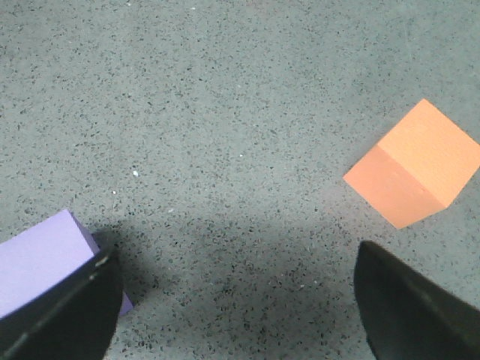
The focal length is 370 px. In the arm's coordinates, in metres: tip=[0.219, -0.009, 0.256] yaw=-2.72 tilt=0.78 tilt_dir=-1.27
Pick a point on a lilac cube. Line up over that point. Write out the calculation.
Lilac cube: at (41, 259)
Where the gripper would land: (222, 306)
Gap right in the image ≈ -0.097 m
Gap up in the image ≈ 0.021 m
Image right, in the arm's axes = (cos(yaw), sin(yaw)) = (cos(-2.72), sin(-2.72)) = (-0.912, -0.409)
Image up, in the arm's axes = (-sin(yaw), cos(yaw)) = (0.409, -0.912)
Move = gap right * image right + gap up * image up = -0.097 * (-0.912, -0.409) + 0.021 * (0.409, -0.912) = (0.097, 0.021) m
Goal = tip + move = (0.219, -0.009) + (0.097, 0.021) = (0.316, 0.012) m
Length of the move = sqrt(0.097^2 + 0.021^2) = 0.099 m
Lined up before the move (within 0.02 m)? 0.099 >= 0.02, so no
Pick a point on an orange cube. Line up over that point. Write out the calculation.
Orange cube: at (416, 166)
Where the gripper would land: (222, 306)
Gap right in the image ≈ 0.128 m
Gap up in the image ≈ 0.084 m
Image right, in the arm's axes = (cos(yaw), sin(yaw)) = (cos(-2.72), sin(-2.72)) = (-0.912, -0.409)
Image up, in the arm's axes = (-sin(yaw), cos(yaw)) = (0.409, -0.912)
Move = gap right * image right + gap up * image up = 0.128 * (-0.912, -0.409) + 0.084 * (0.409, -0.912) = (-0.082, -0.129) m
Goal = tip + move = (0.219, -0.009) + (-0.082, -0.129) = (0.137, -0.138) m
Length of the move = sqrt((-0.082)^2 + (-0.129)^2) = 0.153 m
Lined up before the move (within 0.02 m)? 0.153 >= 0.02, so no
